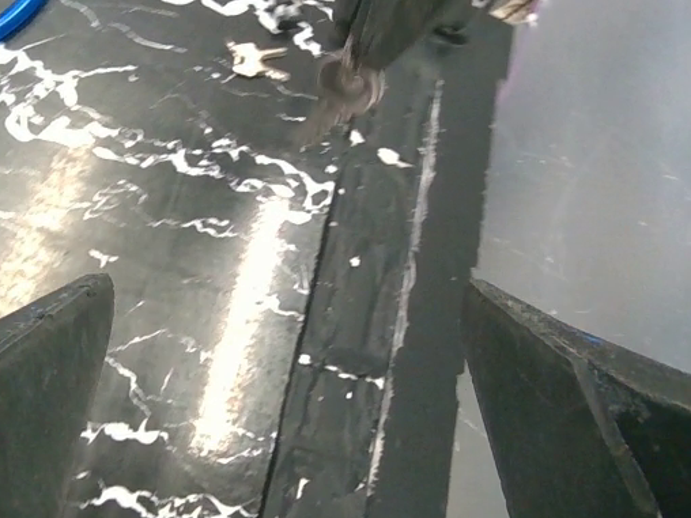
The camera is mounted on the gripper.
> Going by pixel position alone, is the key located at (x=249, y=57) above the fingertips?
yes
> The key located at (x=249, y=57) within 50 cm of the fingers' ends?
yes
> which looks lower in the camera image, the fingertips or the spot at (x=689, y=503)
the spot at (x=689, y=503)
